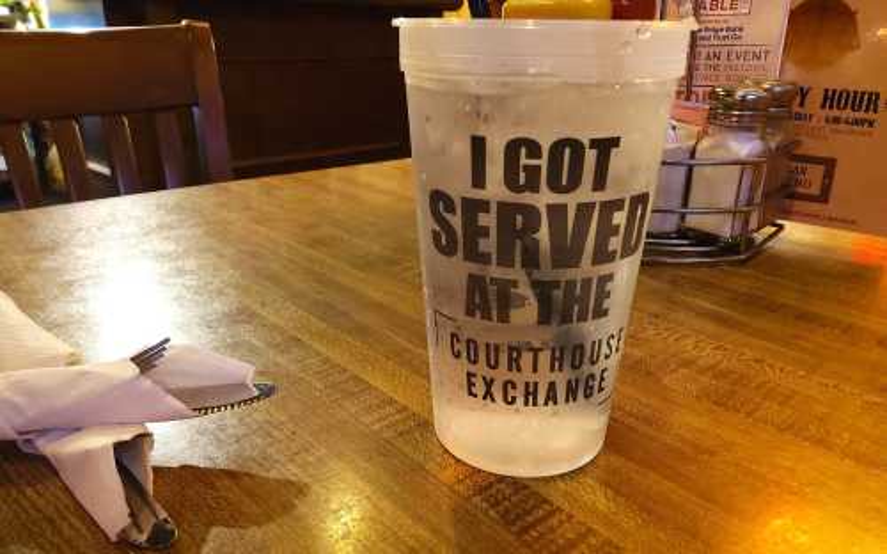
Prompt: Depth estimate for the clear plastic cup, please.
Response: 32.7 centimeters.

Prompt: Need to know how long the clear plastic cup is before moving on.
Response: 15.4 centimeters.

Prompt: The salt shaker seen at (730, 144): how wide?
Response: 4.1 centimeters.

Prompt: What would the salt shaker seen at (730, 144) measure tip to tip?
Response: 8.7 centimeters.

Prompt: distance the salt shaker seen at (730, 144) and the clear plastic cup seen at (533, 222)
Response: 27.5 centimeters.

Prompt: Along the viewing direction, how far away is the salt shaker seen at (730, 144)?
Response: 56.0 centimeters.

